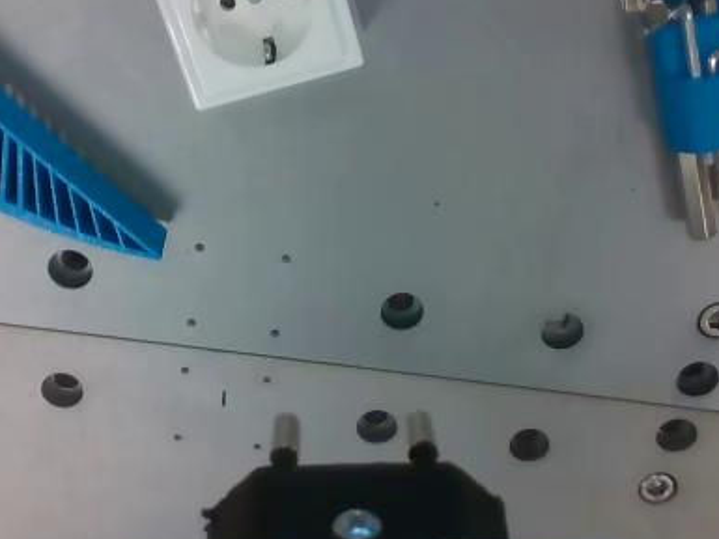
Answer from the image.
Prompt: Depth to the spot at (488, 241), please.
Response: approx. 46.6 cm

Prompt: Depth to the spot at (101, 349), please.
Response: approx. 48.1 cm

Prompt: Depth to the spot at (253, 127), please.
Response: approx. 43.6 cm

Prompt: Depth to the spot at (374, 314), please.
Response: approx. 47.8 cm

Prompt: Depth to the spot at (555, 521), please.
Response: approx. 53.6 cm

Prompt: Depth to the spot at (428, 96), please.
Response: approx. 43.5 cm

